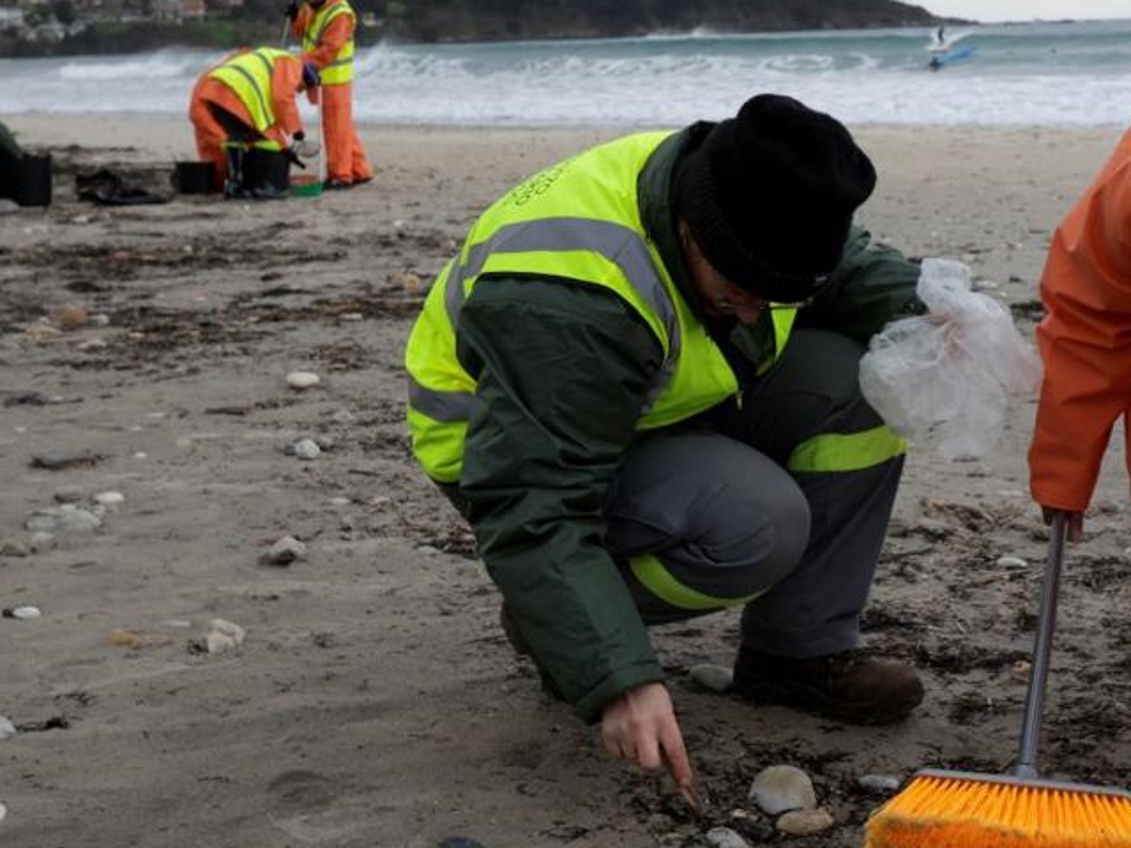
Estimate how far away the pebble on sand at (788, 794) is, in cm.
267.2
